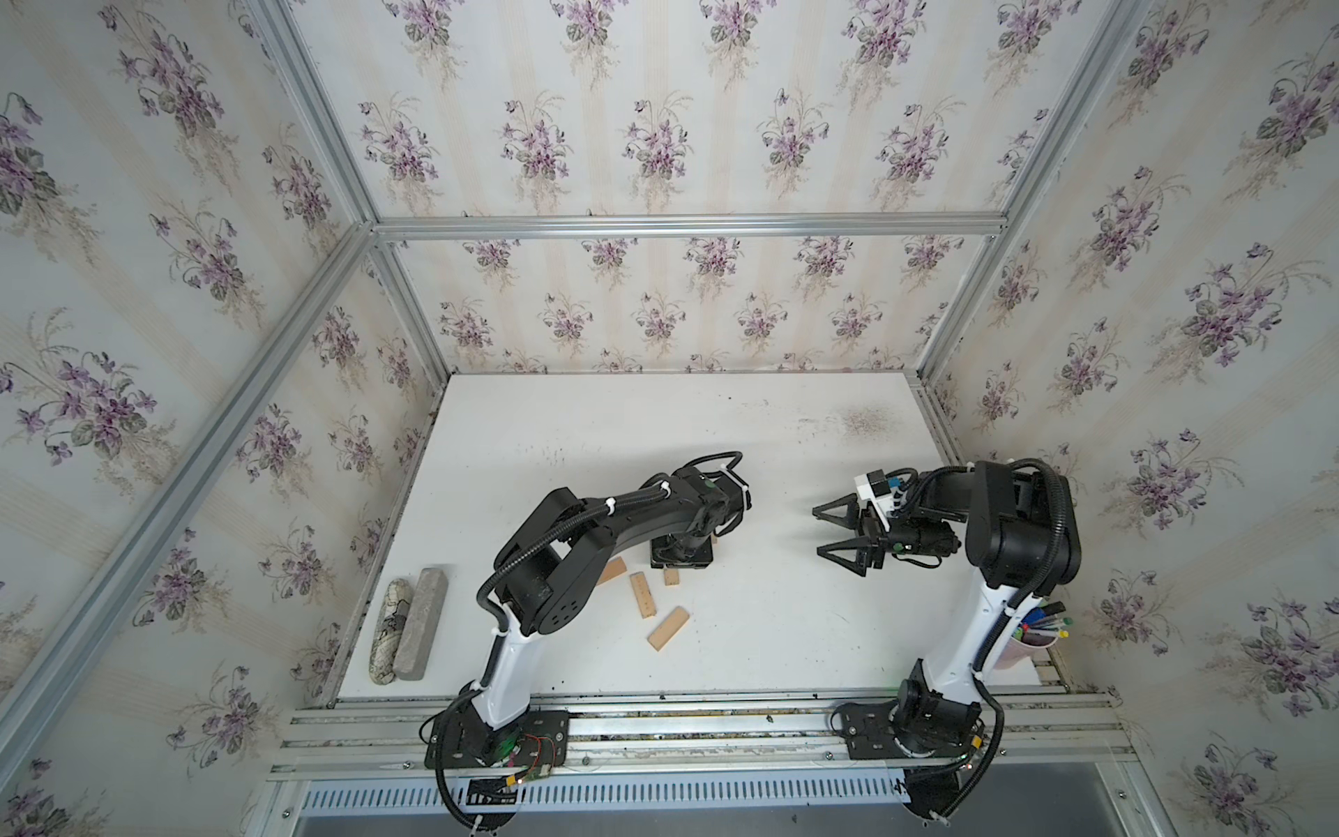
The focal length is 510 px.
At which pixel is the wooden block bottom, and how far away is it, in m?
(662, 634), 0.839 m
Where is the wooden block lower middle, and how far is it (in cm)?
(645, 603), 86.5 cm
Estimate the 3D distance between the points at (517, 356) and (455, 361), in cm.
14.9
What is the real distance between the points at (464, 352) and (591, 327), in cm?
31.9
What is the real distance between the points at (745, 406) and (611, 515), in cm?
67.9
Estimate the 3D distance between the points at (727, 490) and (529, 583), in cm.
34.3
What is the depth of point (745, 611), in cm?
87.1
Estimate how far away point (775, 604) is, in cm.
88.8
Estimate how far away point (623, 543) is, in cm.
55.2
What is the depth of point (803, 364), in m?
1.273
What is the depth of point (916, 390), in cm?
124.1
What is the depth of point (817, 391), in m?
1.208
